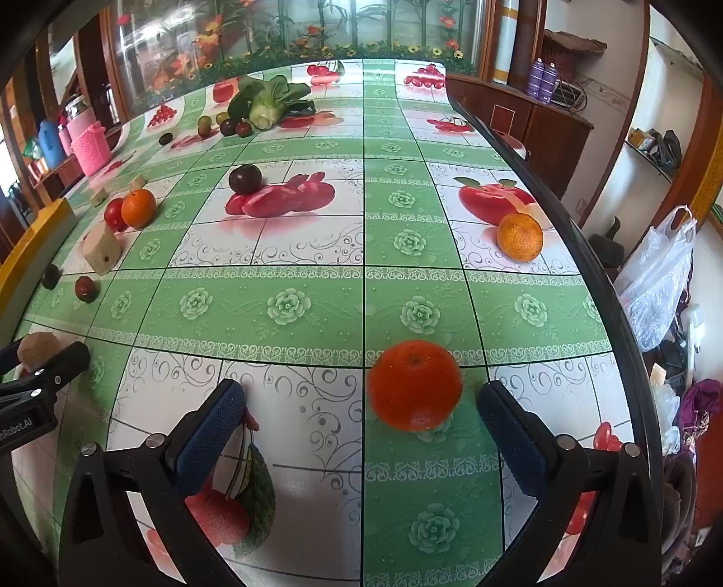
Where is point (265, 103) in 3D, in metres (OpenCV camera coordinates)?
(-0.123, -0.260, 0.281)

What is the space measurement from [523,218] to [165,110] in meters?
0.704

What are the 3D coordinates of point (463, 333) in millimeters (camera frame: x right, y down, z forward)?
(51, 16, 129)

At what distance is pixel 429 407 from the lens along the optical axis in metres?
0.088

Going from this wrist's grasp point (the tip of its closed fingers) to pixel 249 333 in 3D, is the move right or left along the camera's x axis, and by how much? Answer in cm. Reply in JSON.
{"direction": "left", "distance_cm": 5.5}

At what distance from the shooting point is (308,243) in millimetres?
165

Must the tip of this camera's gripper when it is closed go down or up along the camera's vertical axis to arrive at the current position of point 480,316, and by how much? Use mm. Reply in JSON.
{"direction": "up", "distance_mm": 29}

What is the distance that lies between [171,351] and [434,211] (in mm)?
188

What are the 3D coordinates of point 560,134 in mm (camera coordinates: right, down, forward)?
(952, -791, 874)

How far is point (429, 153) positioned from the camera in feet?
0.811

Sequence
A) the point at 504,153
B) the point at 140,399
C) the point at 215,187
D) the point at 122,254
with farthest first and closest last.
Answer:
the point at 504,153, the point at 215,187, the point at 122,254, the point at 140,399

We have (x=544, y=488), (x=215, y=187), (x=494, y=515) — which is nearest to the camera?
(x=544, y=488)

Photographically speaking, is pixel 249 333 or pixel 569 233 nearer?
pixel 249 333

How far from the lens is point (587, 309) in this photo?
0.135 m

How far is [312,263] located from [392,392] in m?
0.092

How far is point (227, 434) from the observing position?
0.283ft

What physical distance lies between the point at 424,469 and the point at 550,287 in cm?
13.2

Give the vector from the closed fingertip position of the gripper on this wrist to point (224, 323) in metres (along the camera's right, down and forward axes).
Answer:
(-0.071, -0.025, 0.002)

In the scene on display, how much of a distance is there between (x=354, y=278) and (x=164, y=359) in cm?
11.2

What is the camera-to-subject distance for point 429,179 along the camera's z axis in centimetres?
21.4

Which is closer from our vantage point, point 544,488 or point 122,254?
point 544,488

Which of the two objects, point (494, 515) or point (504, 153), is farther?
point (504, 153)

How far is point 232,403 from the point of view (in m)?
0.094

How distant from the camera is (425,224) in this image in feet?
0.580

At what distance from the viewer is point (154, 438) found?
0.200ft

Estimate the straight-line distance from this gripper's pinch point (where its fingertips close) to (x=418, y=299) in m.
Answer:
0.049

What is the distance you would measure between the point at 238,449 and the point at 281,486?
2.4cm
